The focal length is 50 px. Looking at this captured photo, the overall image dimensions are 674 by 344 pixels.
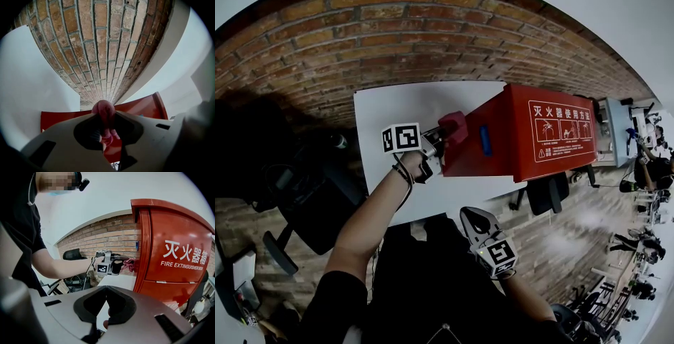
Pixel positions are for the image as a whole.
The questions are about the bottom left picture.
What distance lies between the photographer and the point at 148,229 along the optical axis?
0.093m

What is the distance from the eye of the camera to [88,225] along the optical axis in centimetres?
62.6

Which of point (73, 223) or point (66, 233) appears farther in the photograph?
point (66, 233)

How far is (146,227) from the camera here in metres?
0.093

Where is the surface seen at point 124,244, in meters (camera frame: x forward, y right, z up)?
(0.530, 0.180, 0.141)

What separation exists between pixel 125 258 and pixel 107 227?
460 mm

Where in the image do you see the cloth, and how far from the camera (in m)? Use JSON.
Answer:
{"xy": [130, 263], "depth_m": 0.244}

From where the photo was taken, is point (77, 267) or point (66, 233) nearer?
point (77, 267)

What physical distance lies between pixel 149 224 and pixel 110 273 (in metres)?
0.235

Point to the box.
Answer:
(175, 256)

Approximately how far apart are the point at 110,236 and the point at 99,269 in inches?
18.07

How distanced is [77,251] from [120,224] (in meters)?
0.700

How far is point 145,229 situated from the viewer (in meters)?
0.096

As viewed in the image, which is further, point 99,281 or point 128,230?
point 99,281

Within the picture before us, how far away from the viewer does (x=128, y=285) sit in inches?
17.98

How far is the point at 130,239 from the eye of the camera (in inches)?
19.05

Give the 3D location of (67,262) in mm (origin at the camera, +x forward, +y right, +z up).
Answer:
(223, -204, -24)

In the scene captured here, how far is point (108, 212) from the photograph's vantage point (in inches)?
13.97

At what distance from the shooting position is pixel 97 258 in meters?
0.262
